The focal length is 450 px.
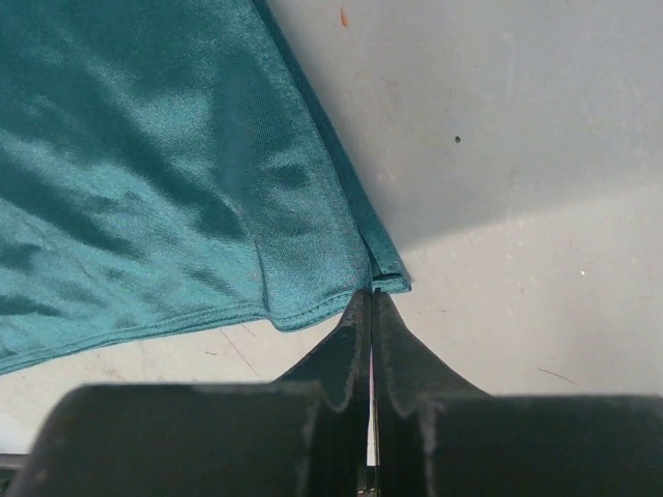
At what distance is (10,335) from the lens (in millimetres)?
289

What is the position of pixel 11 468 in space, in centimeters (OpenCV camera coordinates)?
(-34.8, 24.1, 52.3)

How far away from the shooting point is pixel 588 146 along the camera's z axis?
0.112 metres

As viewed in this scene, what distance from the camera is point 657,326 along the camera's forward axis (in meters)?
0.140

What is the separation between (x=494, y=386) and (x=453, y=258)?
0.239ft

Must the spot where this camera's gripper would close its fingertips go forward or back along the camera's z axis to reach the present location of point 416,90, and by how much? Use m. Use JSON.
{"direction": "back", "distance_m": 0.031}

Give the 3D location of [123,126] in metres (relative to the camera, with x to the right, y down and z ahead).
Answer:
(-0.070, -0.042, 0.160)

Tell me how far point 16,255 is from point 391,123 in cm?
20.6

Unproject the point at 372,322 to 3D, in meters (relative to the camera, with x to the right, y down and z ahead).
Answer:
(0.011, 0.019, 0.113)

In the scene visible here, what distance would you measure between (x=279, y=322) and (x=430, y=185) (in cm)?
9.8

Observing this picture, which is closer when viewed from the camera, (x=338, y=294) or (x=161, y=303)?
(x=338, y=294)

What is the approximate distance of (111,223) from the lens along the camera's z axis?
19.6 cm

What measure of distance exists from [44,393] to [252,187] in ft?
0.982

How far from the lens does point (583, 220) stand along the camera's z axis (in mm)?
125

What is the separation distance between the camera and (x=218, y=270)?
0.193 meters

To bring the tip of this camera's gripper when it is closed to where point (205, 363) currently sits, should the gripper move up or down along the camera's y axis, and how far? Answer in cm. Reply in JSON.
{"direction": "down", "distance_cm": 4.6}

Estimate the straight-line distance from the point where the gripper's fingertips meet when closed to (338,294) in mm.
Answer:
29

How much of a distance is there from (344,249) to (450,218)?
4.0cm

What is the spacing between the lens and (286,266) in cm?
17.4

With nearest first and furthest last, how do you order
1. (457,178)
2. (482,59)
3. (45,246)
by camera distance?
(482,59) < (457,178) < (45,246)

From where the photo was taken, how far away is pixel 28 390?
14.07 inches

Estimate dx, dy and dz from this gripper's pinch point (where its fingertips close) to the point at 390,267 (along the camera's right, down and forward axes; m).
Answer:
(0.007, -0.010, 0.010)

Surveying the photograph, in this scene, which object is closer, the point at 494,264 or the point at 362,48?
the point at 362,48

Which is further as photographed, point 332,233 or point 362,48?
point 332,233

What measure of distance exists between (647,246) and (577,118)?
48 millimetres

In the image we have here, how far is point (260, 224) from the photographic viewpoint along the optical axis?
16.5 centimetres

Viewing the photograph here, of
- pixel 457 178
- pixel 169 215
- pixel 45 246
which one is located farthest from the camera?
pixel 45 246
